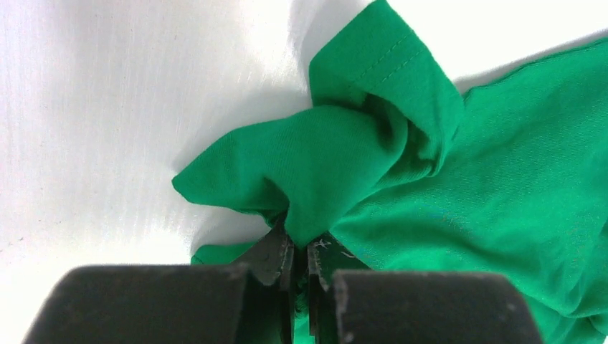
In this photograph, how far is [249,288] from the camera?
0.039 metres

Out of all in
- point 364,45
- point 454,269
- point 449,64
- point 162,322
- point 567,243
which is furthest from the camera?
point 567,243

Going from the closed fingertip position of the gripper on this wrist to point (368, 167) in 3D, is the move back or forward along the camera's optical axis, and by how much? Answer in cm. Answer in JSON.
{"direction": "back", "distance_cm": 2.7}

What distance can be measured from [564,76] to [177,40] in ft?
0.585

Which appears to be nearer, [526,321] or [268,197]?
[526,321]

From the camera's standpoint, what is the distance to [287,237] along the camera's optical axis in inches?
4.07

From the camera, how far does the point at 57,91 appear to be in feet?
0.357

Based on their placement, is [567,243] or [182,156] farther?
[567,243]

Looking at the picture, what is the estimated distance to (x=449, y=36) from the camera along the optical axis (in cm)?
13.4

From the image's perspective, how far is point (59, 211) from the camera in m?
0.127

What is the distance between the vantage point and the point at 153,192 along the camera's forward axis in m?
0.133

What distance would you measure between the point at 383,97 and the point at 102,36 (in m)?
0.103

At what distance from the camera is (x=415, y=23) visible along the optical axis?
0.420 ft

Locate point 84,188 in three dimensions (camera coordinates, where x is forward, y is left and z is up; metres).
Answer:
(0.125, 0.091, -0.005)

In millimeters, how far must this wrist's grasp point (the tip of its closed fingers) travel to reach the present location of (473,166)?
88

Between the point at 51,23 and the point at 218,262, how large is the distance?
11.0 centimetres

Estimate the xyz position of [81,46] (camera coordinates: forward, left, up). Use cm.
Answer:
(10.5, 7.7, 4.5)

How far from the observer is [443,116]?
5.05 inches

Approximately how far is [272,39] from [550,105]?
141 millimetres

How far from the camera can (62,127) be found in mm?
114

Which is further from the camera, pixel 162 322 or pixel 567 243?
pixel 567 243

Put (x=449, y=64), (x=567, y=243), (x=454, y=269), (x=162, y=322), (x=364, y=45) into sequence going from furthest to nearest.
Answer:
(x=567, y=243) → (x=454, y=269) → (x=449, y=64) → (x=364, y=45) → (x=162, y=322)

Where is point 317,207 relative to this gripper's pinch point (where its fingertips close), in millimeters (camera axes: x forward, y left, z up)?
(-29, -7, 6)

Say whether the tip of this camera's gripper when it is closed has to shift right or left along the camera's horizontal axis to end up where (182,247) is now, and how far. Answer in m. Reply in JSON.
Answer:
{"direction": "left", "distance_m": 0.057}

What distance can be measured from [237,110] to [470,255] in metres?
0.142

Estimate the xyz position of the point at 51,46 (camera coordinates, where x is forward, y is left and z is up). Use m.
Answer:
(0.103, 0.086, 0.044)

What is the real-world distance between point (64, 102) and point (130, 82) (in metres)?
0.024
